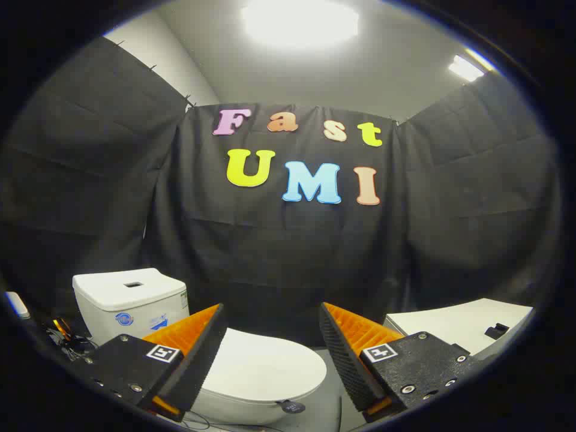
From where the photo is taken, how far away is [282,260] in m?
1.113

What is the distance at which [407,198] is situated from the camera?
1137 millimetres

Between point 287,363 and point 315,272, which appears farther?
point 315,272

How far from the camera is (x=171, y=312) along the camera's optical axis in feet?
1.498

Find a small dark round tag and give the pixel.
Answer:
(293, 407)

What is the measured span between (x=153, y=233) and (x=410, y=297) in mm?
1702

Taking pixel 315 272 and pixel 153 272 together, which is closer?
pixel 153 272

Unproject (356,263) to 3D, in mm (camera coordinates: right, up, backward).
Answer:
(421, -325, -1125)

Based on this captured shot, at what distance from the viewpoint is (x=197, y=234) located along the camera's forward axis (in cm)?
108.9

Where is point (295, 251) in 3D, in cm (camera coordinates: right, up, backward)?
(4.5, -23.3, -112.5)

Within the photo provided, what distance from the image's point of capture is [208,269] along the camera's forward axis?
106.7 cm

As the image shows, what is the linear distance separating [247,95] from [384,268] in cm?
250.4

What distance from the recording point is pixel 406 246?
1070 mm

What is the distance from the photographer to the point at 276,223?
1146 millimetres

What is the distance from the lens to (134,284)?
43.9 centimetres

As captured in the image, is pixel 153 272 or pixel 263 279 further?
pixel 263 279

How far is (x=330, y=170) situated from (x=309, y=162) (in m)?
0.144

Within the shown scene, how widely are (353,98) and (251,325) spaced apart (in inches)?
107.37
